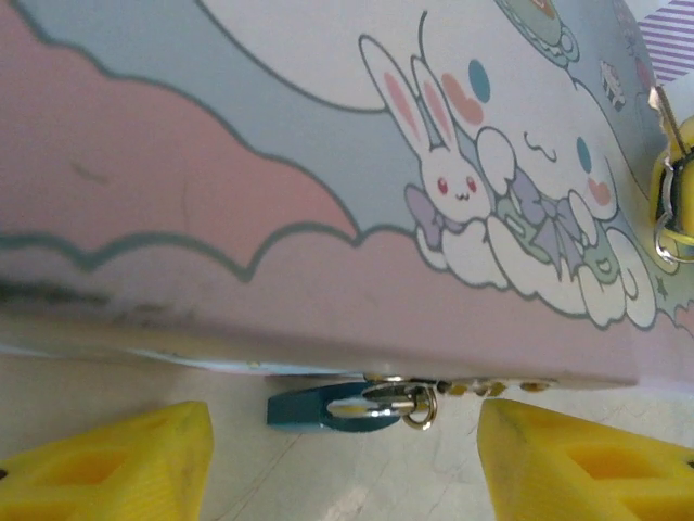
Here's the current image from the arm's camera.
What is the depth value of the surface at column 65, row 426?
8.5 cm.
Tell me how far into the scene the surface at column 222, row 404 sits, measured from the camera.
10.5 cm.
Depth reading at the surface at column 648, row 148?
11.4 cm.
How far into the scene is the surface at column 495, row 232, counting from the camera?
6.0 cm.
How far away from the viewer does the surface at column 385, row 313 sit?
4.4 cm.
